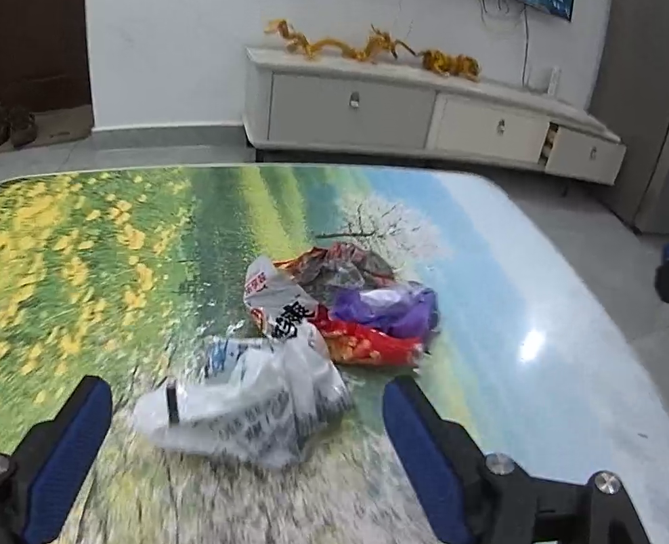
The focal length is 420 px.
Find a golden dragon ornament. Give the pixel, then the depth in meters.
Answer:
(342, 43), 1.313 meters

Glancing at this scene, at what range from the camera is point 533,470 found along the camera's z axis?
0.196 m

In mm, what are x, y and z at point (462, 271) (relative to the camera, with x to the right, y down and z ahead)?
(106, 0, 329)

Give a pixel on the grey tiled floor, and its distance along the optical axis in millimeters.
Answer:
[132, 153], 1407 millimeters

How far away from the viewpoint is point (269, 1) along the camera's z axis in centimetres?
122.7

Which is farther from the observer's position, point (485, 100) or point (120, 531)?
point (485, 100)

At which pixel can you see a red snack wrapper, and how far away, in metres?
(366,345), 0.220 metres

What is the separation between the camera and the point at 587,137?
154.6 centimetres

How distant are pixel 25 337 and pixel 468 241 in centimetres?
35.7

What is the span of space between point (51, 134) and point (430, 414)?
6.507ft

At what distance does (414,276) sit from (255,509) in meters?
0.204

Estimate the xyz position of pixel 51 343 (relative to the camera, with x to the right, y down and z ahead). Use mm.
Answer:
(-165, 44, 201)

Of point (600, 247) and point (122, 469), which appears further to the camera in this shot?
point (600, 247)

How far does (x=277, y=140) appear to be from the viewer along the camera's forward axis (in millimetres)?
1297

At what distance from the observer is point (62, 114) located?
1.649m

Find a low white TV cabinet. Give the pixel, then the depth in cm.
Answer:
[423, 118], 138.2 cm

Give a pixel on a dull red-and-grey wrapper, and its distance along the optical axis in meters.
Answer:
[338, 265], 0.269 meters

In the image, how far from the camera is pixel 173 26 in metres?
1.200

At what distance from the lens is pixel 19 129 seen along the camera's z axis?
4.485 ft

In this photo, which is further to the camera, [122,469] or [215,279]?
[215,279]

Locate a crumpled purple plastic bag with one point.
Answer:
(390,309)

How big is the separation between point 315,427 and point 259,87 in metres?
1.191

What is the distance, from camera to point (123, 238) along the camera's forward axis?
28.8 cm
